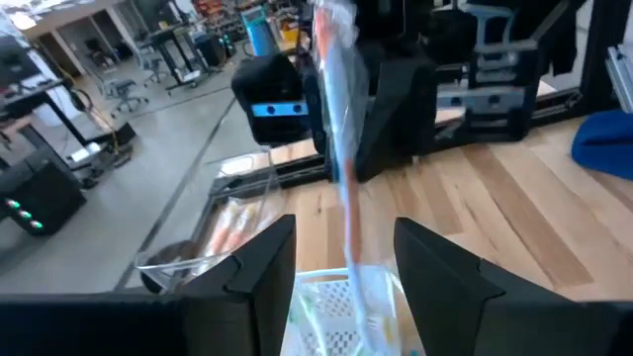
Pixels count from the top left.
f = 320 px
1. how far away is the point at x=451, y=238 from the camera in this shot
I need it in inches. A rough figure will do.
Roughly 17in.
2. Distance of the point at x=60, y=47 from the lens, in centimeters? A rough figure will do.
Roughly 456cm.
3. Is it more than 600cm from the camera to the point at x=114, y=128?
No.
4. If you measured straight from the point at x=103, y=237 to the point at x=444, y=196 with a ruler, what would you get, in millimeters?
Roughly 2758mm.
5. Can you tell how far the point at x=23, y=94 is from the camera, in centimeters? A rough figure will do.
Roughly 310cm.
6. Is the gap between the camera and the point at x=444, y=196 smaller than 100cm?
Yes.
